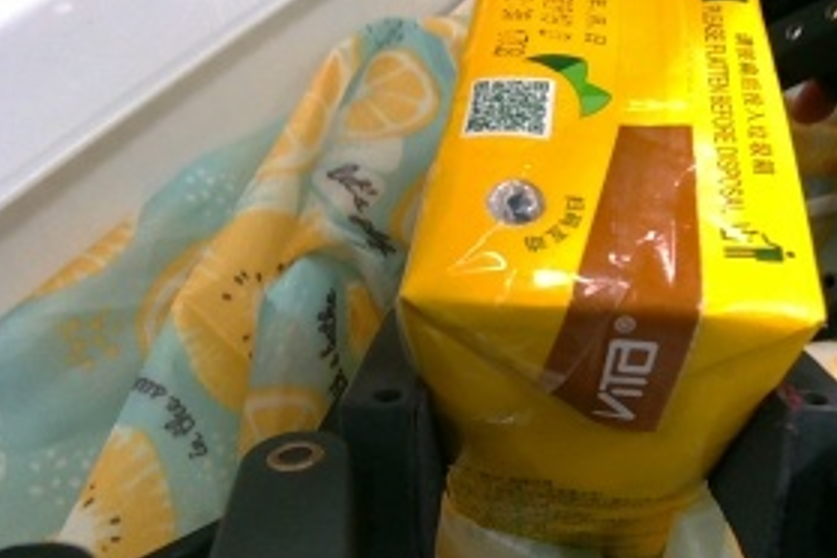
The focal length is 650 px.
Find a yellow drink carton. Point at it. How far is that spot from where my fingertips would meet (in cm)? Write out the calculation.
Where the fingertips would meet: at (563, 355), depth ≈ 11.4 cm
Yellow drink carton: at (613, 208), depth ≈ 6.9 cm
Ahead = object depth − fingertip depth = 6.9 − 11.4 = -4.5 cm
Right of the fingertips ≈ 0.2 cm
Down from the fingertips ≈ -1.8 cm
Total distance = √(ahead² + right² + down²) = √((-4.5)² + 0.2² + (-1.8)²) = 4.9 cm
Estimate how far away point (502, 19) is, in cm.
8.3
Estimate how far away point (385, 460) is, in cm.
7.5
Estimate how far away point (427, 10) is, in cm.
19.0
